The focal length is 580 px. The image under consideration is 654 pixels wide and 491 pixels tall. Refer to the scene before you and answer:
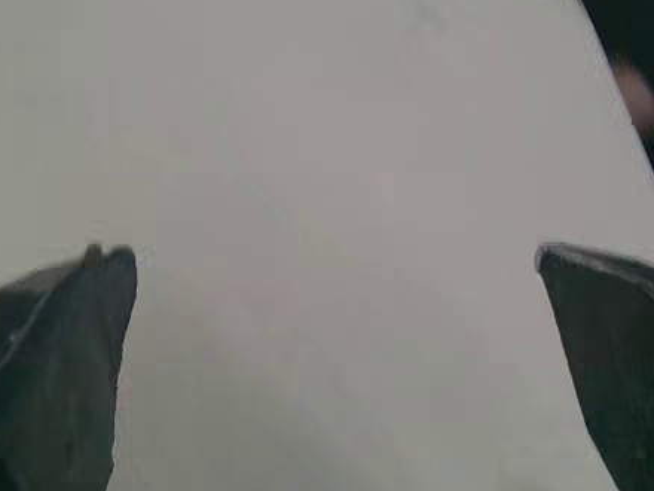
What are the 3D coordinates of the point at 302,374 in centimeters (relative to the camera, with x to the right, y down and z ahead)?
(-0.5, 2.6, 12.1)

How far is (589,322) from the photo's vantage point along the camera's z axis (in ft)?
0.279

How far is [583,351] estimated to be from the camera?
0.088 m

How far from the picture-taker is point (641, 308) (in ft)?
0.237

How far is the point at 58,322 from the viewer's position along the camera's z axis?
2.56 inches

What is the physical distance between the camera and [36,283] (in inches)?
2.84

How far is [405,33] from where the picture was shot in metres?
0.275

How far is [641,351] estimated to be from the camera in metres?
0.072

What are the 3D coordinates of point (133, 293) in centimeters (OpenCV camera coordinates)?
(-3.1, 0.8, 9.2)

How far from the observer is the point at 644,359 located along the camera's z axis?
7.2 centimetres

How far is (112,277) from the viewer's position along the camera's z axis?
0.087 meters

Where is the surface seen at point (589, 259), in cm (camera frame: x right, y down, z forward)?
(3.9, 0.2, 8.8)
